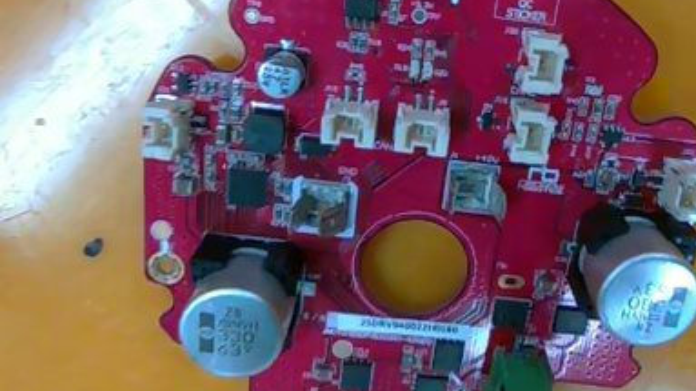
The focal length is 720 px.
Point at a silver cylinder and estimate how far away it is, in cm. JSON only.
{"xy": [240, 317], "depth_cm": 10.6}
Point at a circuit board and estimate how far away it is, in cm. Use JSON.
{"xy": [500, 104], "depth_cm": 11.2}
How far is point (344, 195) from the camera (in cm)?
11.6
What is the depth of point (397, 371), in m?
0.13
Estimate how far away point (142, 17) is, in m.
0.12
